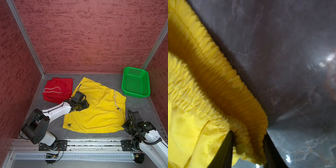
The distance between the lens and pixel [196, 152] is 13.7 cm.
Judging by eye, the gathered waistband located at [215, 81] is 8.5 cm from the camera.
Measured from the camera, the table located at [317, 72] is 6.6 cm away.
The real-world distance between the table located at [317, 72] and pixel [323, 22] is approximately 2.8 cm.
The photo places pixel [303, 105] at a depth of 7.9 cm.
